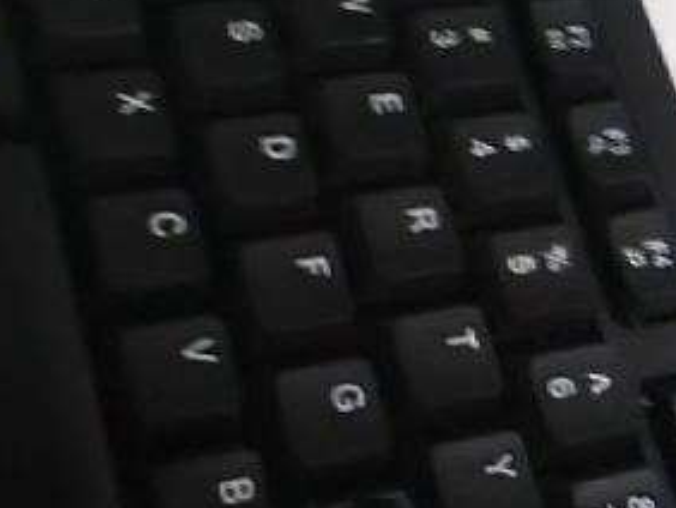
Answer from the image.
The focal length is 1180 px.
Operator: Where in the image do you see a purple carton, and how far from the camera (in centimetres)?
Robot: No purple carton in view.
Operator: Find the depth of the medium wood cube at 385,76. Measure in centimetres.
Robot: Medium wood cube not found.
Operator: Work out how far the point at 97,56 is from the camera's viewpoint. Measure in centimetres.
Robot: 17.2
